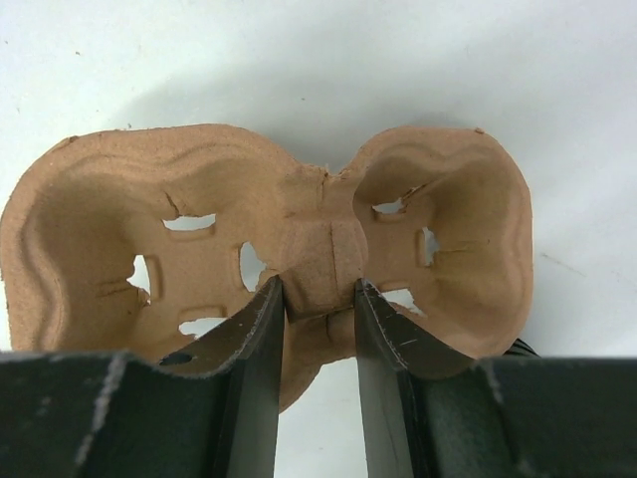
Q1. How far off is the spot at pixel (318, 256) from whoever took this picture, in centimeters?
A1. Around 14.0 cm.

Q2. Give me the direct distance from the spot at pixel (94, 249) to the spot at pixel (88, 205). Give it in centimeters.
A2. About 1.9 cm.

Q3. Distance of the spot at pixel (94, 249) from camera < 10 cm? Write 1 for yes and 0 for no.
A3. 0

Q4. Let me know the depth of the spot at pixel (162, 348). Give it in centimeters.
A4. Approximately 17.3 cm.

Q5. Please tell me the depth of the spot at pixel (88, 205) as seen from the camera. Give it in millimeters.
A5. Looks like 144 mm.

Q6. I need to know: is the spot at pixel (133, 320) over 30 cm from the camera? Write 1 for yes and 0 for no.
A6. 0

